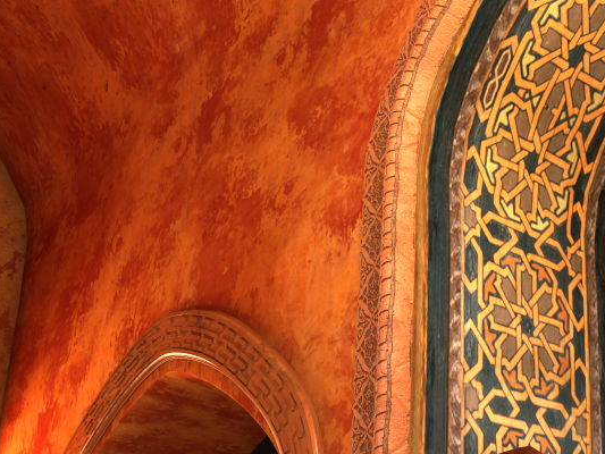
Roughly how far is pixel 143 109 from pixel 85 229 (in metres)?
0.91

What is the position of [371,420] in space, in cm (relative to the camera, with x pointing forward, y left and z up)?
(324, -24, -65)

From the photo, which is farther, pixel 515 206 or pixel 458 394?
pixel 515 206

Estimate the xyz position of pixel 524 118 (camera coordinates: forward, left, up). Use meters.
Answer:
(3.85, -0.87, 0.43)

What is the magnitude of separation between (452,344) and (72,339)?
3.34m

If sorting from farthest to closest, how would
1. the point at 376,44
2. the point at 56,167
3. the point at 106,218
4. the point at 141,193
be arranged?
the point at 56,167 > the point at 106,218 > the point at 141,193 > the point at 376,44

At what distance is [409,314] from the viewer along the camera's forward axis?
3.28m

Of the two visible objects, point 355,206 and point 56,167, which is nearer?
point 355,206

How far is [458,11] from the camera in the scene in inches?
141

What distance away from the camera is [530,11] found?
3709 mm

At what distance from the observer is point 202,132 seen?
5299 mm

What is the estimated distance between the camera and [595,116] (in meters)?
3.99

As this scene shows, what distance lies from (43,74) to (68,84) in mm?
251

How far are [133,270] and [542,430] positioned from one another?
283cm

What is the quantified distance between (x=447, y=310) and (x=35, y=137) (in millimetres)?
4481

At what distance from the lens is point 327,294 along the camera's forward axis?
3.79 metres

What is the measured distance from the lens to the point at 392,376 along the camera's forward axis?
10.4 ft

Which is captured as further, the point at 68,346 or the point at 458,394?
the point at 68,346

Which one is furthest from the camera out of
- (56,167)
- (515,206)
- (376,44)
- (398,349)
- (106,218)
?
(56,167)

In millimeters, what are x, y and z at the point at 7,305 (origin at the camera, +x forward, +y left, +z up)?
(7189, 2029, -580)

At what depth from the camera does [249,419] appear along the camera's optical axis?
5.29 metres

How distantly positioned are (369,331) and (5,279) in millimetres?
4456

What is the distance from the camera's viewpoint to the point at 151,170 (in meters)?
5.76
